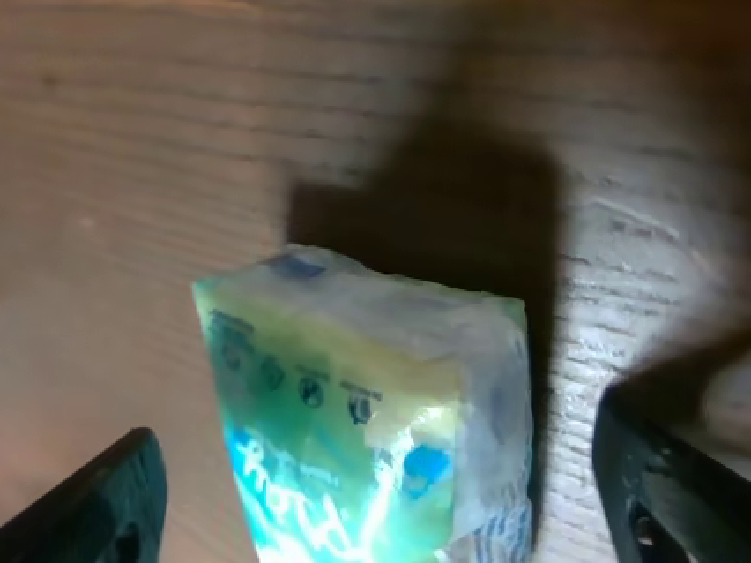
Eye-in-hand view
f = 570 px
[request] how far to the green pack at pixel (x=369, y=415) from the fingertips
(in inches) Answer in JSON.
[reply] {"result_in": 0.8}
